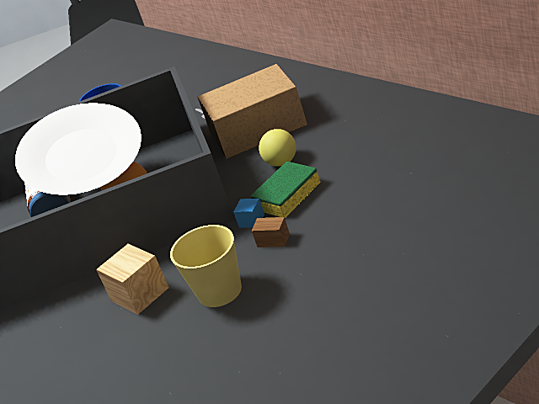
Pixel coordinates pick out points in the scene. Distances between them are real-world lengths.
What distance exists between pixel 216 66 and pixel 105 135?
37.4 cm

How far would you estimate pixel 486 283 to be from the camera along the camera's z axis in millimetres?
1261

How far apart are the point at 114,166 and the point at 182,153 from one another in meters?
0.166

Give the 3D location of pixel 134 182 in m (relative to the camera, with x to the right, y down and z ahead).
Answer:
(-0.187, -0.027, 1.437)

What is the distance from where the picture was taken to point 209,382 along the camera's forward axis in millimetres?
1254

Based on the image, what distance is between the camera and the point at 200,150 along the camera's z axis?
1.688m

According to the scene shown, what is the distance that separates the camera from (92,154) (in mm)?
1588

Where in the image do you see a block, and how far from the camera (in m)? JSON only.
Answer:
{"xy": [270, 232], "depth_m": 1.418}

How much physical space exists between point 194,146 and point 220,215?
0.235 metres

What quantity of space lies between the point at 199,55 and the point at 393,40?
406mm

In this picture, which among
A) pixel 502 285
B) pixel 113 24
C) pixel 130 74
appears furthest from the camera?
pixel 113 24

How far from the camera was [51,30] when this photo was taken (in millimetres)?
4459

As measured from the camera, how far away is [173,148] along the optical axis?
171.5 cm

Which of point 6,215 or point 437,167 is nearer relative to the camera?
point 437,167

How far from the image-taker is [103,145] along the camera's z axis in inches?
62.95

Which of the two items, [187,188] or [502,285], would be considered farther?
[187,188]

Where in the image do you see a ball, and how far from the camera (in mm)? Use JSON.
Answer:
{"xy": [277, 147], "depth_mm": 1553}

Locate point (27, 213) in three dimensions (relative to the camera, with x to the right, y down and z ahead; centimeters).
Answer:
(-39.1, 1.8, 167.7)

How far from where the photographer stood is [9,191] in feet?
5.654
